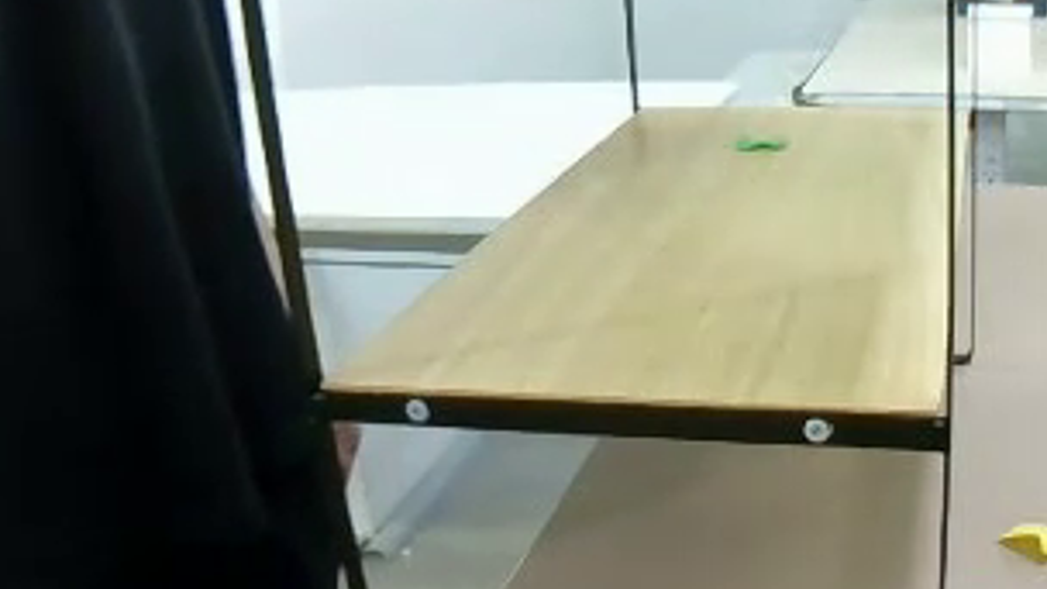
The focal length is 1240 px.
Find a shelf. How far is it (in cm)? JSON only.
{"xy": [704, 253], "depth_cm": 48.0}
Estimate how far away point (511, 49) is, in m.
2.84
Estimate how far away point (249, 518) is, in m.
0.65
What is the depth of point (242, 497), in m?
0.65
